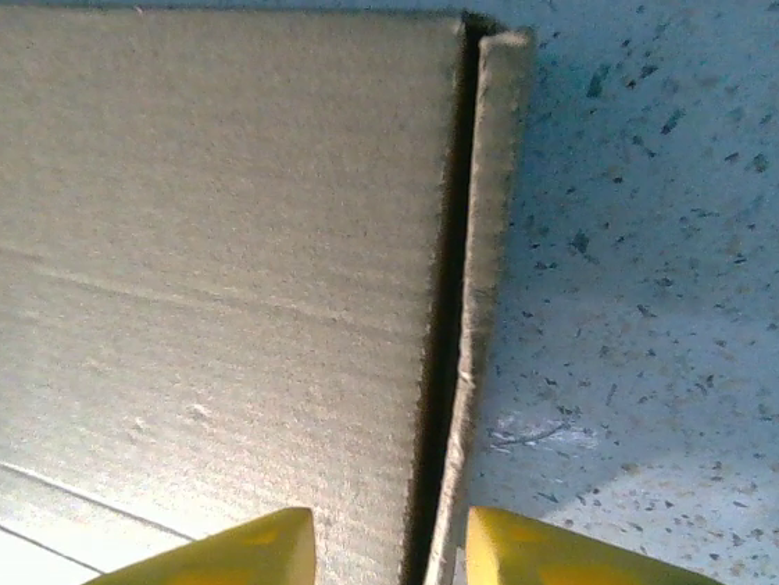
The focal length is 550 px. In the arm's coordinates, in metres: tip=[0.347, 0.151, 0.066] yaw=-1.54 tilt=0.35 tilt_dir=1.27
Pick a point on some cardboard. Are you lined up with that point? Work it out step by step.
Cardboard: pixel (221, 224)
Spot straight below the gripper: (451, 410)
Offset right in the image ≈ -0.062 m
Offset up in the image ≈ 0.044 m
Image right, in the arm's axes = (cos(yaw), sin(yaw)) = (cos(-1.54), sin(-1.54)) = (0.031, -1.000)
Image up, in the arm's axes = (-sin(yaw), cos(yaw)) = (1.000, 0.031)
Move = offset right · image right + offset up · image up = -0.062 · (0.031, -1.000) + 0.044 · (1.000, 0.031) = (0.042, 0.063) m
New position = tip + move = (0.347, 0.151) + (0.042, 0.063) = (0.389, 0.214) m
Distance to move = √(0.042² + 0.063²) = 0.076 m
Lined up (within 0.02 m)? 0.076 ≥ 0.02, so no
